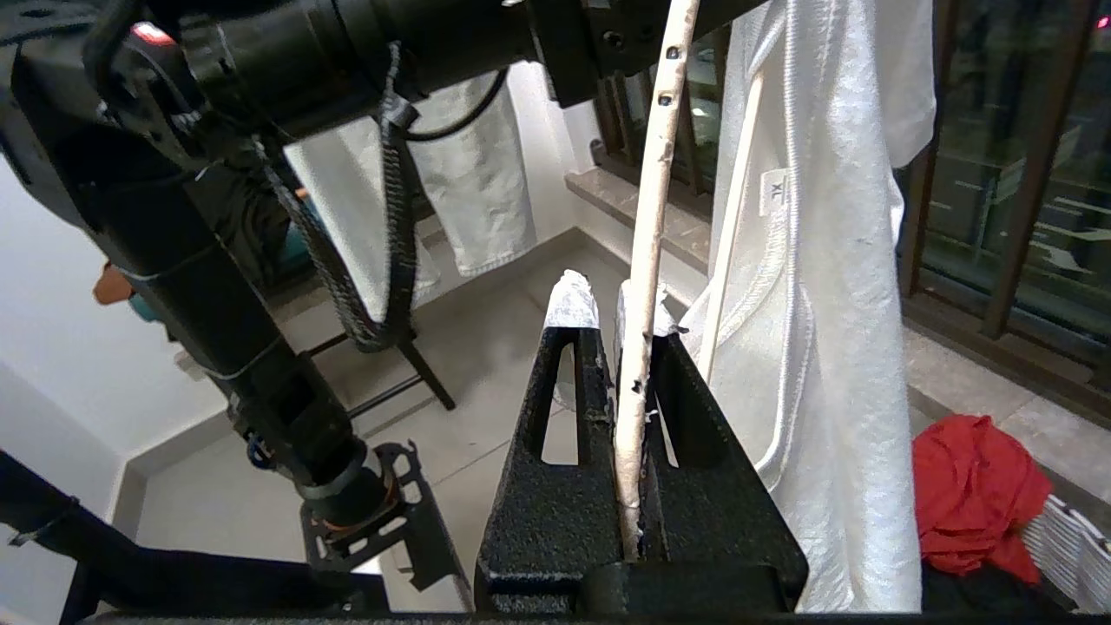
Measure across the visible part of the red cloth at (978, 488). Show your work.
Physical size ≈ 16.9 cm
Endpoints: (968, 571), (987, 416)
Size in pixels = √((987 - 968)² + (571 - 416)²) = 156 px
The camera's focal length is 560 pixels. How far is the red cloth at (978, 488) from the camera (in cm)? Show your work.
Distance from the camera = focal length · physical size / size in pixels = 560 · 16.9 / 156 = 60.7 cm
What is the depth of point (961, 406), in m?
0.747
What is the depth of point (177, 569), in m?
0.254
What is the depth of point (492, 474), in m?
1.264
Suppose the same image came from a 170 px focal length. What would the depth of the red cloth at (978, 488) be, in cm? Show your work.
Distance from the camera = focal length · physical size / size in pixels = 170 · 16.9 / 156 = 18.4 cm
